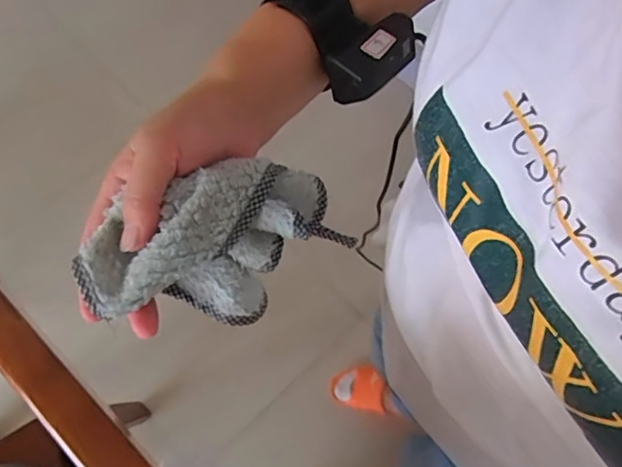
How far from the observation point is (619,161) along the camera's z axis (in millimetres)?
188

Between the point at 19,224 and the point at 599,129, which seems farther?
the point at 19,224

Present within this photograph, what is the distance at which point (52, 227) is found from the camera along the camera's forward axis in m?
1.543

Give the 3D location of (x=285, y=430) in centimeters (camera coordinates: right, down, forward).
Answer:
(-5.9, 45.7, 129.6)

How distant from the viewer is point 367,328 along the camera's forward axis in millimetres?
1428

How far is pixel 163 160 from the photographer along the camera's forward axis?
0.973 ft

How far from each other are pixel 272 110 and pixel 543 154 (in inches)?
7.55

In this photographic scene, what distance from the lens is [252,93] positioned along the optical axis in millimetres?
346

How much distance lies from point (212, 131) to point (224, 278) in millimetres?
85

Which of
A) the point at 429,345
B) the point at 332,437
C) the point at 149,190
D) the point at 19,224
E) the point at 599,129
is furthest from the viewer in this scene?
the point at 19,224

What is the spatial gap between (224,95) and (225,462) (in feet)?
3.527

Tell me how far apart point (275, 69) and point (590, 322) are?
238mm

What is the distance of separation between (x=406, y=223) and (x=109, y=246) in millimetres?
209

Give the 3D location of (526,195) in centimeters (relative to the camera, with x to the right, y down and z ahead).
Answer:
(8.6, -1.5, 22.1)

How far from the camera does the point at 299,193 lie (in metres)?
0.345

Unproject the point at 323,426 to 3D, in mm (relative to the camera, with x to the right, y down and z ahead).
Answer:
(29, 456, 1318)

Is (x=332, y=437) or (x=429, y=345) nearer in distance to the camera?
(x=429, y=345)

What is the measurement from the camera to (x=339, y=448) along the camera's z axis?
4.245 ft

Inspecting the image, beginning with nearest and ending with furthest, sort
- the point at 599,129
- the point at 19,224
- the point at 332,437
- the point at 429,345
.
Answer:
the point at 599,129 < the point at 429,345 < the point at 332,437 < the point at 19,224

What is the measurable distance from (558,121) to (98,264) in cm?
23.2

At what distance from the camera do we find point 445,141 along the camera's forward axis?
25.8 cm

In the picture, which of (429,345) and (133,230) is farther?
(429,345)

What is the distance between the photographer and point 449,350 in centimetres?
35.3
